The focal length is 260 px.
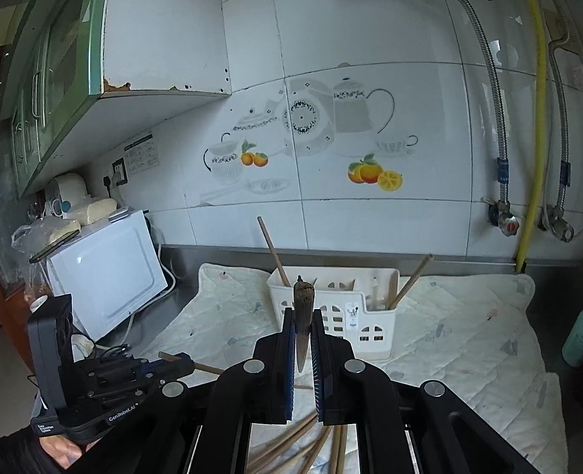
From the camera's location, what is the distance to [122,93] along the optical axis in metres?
0.266

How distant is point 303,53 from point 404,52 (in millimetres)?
185

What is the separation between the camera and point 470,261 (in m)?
0.410

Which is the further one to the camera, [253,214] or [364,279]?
[253,214]

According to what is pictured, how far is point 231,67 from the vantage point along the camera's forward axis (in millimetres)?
461

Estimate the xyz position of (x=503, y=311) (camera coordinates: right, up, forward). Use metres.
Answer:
(0.425, -0.143, 0.376)

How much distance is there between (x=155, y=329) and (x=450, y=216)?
2.278 feet

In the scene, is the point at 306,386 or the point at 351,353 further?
the point at 306,386

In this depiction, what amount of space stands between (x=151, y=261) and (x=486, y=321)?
0.819 m

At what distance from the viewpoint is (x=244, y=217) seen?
1.950ft

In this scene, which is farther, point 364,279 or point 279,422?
point 364,279

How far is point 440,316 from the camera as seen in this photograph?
16.95 inches

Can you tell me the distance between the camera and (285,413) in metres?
0.065

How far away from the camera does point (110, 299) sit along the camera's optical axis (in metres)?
0.529

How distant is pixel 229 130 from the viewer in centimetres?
52.2

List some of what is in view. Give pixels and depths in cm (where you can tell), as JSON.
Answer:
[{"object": "chopstick", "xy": [302, 302]}, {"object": "white microwave", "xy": [106, 268], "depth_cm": 52.1}]

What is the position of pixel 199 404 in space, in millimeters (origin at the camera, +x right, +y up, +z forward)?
(-29, -51, 65)

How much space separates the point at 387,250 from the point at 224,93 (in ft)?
1.502
